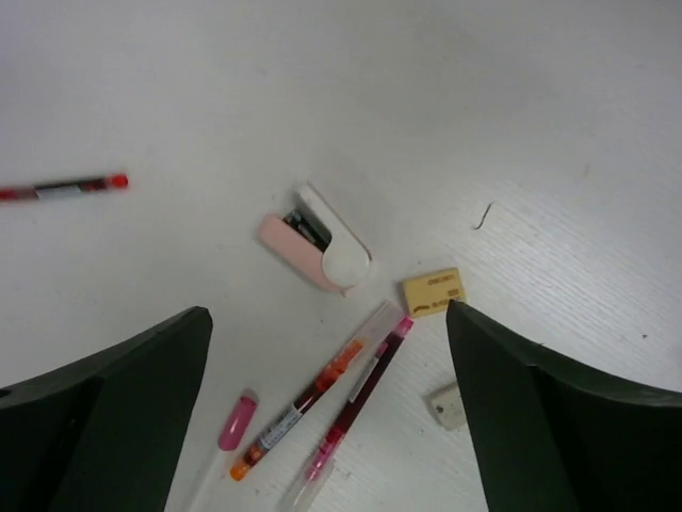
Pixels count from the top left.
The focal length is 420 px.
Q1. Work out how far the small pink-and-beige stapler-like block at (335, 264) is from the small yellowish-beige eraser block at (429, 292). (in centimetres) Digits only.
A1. 5.6

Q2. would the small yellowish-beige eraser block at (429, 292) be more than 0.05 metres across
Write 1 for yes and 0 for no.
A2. 0

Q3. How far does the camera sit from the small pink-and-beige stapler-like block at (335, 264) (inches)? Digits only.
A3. 9.0

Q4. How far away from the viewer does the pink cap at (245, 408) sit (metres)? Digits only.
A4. 0.252

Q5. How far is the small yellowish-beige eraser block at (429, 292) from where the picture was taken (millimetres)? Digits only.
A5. 237

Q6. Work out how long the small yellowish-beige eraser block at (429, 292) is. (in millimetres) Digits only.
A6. 31

